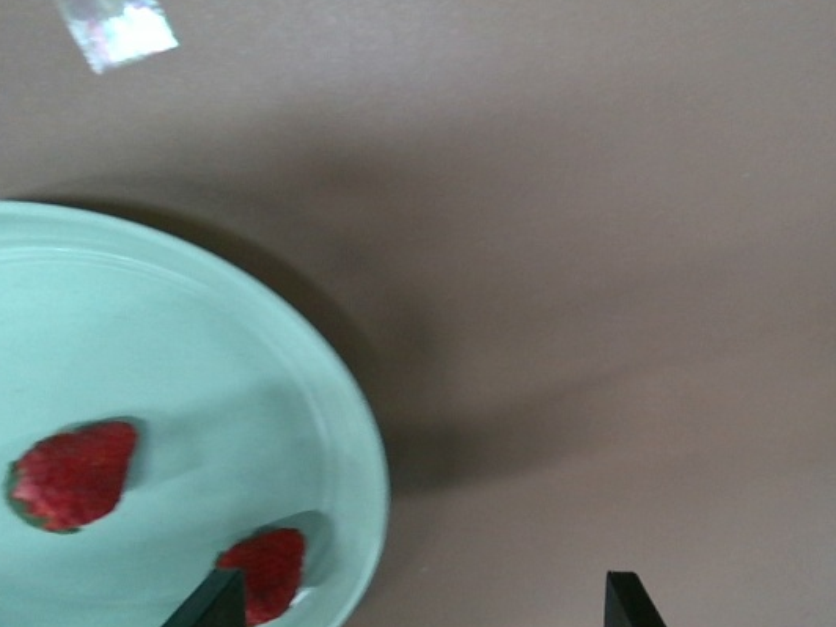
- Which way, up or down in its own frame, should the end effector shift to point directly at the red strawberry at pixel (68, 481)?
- Up.
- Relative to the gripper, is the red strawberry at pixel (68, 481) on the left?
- Yes.
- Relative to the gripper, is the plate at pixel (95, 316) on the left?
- Yes.
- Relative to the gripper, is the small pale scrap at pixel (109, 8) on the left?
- Yes.
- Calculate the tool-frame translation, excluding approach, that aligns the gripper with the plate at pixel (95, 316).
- Left: 0.106 m, then up: 0.071 m.
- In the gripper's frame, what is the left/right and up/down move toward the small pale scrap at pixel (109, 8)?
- Left: 0.087 m, then up: 0.156 m.
